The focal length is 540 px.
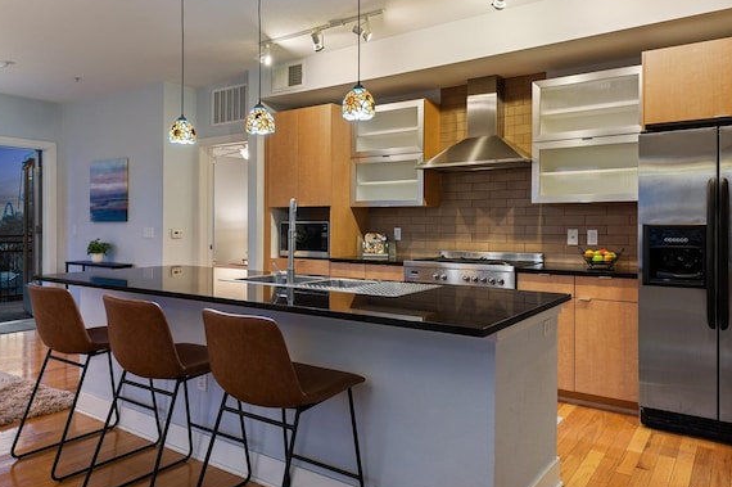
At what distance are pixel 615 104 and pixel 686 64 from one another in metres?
0.71

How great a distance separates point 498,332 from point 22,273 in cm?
863

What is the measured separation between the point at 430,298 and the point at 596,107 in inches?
101

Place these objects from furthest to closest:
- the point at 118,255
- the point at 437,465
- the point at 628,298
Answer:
the point at 118,255 > the point at 628,298 > the point at 437,465

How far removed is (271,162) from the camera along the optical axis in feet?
17.1

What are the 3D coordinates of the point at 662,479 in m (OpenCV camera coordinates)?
(1.45, 1.16, 2.69)

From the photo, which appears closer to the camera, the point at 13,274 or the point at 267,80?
the point at 267,80

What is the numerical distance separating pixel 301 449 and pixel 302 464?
2.6 inches

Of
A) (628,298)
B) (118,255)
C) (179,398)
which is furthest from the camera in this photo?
(118,255)

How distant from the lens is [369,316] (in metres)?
1.89

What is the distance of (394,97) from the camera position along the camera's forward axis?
5059 mm

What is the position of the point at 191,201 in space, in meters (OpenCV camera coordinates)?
(-2.03, -0.49, 6.19)

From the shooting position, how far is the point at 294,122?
5042mm

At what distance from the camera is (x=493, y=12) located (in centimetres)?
383

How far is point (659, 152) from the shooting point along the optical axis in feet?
10.7

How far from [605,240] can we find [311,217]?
2.71 metres

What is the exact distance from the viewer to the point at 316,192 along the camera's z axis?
16.1ft

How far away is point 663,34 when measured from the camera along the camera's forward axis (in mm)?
3458

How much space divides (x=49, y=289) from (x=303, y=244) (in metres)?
2.62

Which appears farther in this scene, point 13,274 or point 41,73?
point 13,274

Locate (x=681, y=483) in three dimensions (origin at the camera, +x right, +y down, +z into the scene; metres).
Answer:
(1.52, 1.16, 2.65)

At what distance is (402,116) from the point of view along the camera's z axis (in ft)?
16.3
